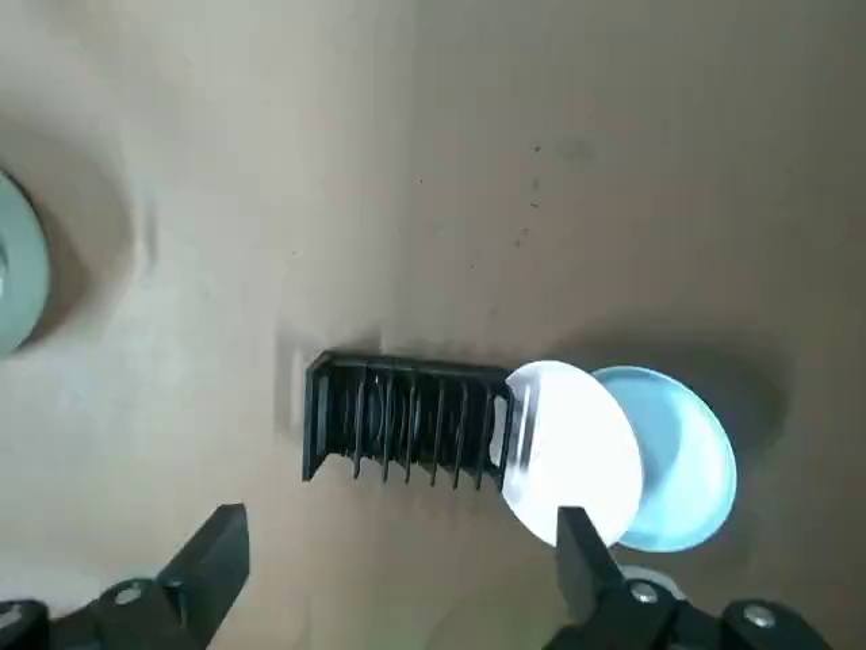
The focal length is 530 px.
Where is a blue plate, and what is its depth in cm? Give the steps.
Pixel: (686, 454)
Endpoints: (657, 371), (685, 549)
Size in pixels = sqrt((685 - 657)^2 + (549 - 371)^2) = 180 px
True size ≈ 17.4 cm
Distance from the camera = focal length * true size / size in pixels = 530 * 17.4 / 180 = 51.2 cm
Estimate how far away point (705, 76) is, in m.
0.513
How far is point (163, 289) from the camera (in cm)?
57.4
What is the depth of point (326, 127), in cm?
53.5
